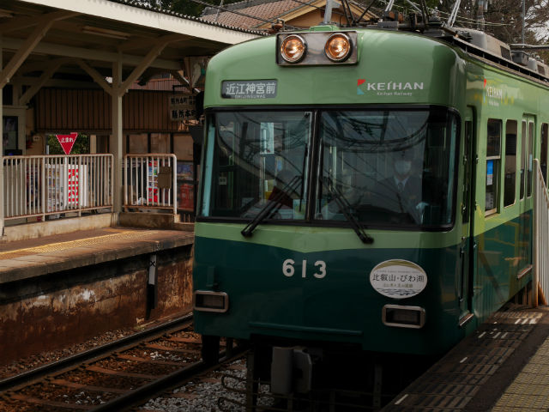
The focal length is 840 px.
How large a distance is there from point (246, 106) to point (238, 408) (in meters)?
2.95

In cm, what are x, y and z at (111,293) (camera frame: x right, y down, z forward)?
(-224, 119, 1159)

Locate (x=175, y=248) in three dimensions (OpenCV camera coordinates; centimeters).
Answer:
(-154, 66, 1311)

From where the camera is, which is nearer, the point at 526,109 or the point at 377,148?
the point at 377,148

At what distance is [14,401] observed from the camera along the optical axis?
836cm

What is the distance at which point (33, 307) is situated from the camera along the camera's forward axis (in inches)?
398

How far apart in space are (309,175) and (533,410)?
2.33 metres

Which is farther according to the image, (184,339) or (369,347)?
(184,339)

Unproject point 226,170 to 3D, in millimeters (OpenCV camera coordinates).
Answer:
(-380, -279, 6625)

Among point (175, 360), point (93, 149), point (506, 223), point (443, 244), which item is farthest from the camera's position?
point (93, 149)

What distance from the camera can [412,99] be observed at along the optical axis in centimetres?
607

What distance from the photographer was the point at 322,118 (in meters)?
6.30

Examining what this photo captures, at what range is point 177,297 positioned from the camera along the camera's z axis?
43.1ft

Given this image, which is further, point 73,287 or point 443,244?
point 73,287

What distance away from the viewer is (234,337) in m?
6.54

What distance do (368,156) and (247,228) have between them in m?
1.07

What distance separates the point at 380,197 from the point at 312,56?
121 centimetres

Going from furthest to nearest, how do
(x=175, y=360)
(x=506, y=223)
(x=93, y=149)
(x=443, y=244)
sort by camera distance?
(x=93, y=149) > (x=175, y=360) > (x=506, y=223) > (x=443, y=244)

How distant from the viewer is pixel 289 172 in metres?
6.36

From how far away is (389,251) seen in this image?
6.02m

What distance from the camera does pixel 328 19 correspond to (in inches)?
372

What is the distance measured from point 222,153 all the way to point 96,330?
5439mm

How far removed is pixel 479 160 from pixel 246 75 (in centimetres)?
204
